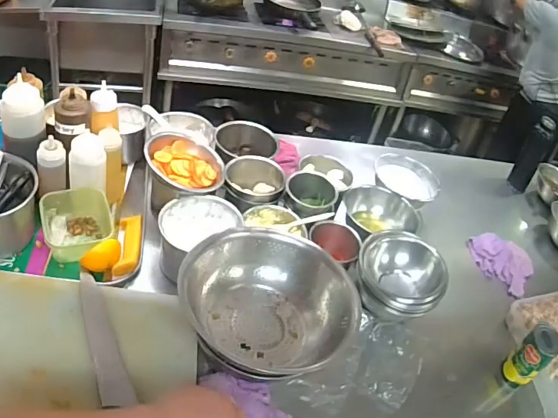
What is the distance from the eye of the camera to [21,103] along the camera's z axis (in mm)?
681

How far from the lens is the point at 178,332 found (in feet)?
2.222

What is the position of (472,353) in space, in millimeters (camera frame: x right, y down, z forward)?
(391, 273, 823)

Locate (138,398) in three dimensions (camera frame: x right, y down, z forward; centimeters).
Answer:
(-16.8, 25.7, 57.8)

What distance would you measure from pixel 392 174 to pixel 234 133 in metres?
0.367

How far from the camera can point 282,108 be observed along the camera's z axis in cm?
248.2

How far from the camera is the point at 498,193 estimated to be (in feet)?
4.080

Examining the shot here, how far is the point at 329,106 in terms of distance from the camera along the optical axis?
2.404 metres

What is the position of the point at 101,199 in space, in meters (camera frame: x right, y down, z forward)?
(-0.302, -0.014, 0.763)

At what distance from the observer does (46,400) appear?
51.8cm

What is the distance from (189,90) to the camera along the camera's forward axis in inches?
84.51

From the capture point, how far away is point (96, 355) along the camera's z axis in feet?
1.944

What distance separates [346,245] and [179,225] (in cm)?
31.5

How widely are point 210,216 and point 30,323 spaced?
35.8 centimetres

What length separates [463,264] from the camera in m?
0.992

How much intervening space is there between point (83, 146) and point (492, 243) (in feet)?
3.016
